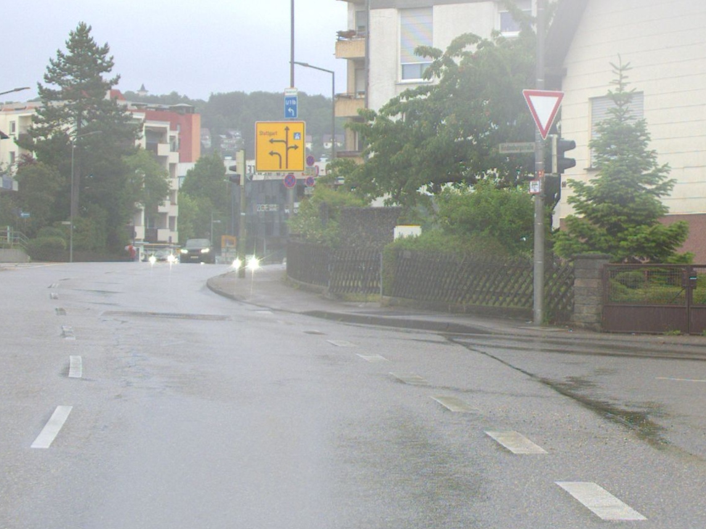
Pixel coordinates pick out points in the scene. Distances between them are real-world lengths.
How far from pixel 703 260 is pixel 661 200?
43.6 inches

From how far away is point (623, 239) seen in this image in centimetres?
3181

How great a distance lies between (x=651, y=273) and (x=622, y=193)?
4.41 ft

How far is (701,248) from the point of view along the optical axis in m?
35.4

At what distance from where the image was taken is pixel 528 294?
32.5 m

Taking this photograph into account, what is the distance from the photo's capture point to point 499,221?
119 feet

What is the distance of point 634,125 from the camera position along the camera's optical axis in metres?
32.3

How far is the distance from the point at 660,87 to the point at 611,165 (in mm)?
4774

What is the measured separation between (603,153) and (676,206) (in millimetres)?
6181

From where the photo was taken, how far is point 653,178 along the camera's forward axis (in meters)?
32.1

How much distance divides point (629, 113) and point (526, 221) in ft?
10.1

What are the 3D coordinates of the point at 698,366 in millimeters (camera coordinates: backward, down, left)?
(-23168, 1118, -3807)

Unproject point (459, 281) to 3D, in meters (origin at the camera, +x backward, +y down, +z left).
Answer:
(-34.19, 0.27, -1.73)

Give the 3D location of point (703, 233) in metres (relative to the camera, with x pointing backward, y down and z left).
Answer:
(-31.80, -0.46, -5.29)

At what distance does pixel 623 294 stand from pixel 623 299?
0.10 m

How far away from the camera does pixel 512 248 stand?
3606 cm

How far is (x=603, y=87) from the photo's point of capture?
38.1 metres

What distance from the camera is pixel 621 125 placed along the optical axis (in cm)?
3237
